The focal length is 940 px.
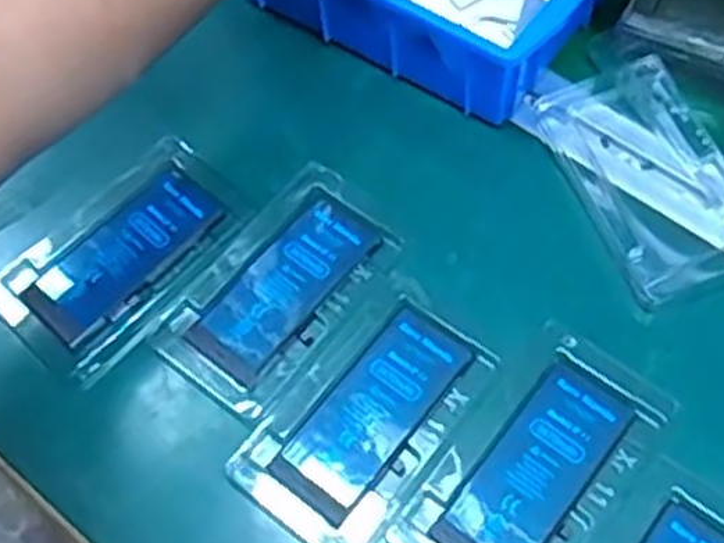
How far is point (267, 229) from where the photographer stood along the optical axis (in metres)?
0.485

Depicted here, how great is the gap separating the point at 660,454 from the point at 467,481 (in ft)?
0.283

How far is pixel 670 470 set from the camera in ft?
1.335

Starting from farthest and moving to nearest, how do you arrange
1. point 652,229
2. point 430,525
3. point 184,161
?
point 184,161 → point 652,229 → point 430,525

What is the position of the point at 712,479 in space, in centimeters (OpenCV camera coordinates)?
(15.3, 9.1, 40.5)

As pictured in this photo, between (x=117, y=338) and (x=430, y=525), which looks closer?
(x=430, y=525)

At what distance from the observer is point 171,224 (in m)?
0.491

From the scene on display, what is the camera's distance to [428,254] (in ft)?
1.555

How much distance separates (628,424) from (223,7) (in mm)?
330

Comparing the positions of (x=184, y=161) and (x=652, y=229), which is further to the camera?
(x=184, y=161)

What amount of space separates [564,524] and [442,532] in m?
0.053

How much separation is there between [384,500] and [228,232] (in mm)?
161

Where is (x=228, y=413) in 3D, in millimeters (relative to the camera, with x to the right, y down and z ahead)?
(-62, 66, 445)

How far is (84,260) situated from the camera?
1.611 ft

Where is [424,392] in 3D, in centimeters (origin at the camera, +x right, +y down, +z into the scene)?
(2.9, 5.6, 43.4)

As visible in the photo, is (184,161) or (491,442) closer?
(491,442)

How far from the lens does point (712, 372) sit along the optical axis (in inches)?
16.77

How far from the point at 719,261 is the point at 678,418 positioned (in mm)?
82

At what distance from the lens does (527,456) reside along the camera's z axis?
41.5 centimetres

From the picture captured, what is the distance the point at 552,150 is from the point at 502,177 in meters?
0.030

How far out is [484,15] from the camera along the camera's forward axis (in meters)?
0.506

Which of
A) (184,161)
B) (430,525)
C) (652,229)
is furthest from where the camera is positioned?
(184,161)

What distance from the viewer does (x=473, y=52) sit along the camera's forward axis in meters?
0.466
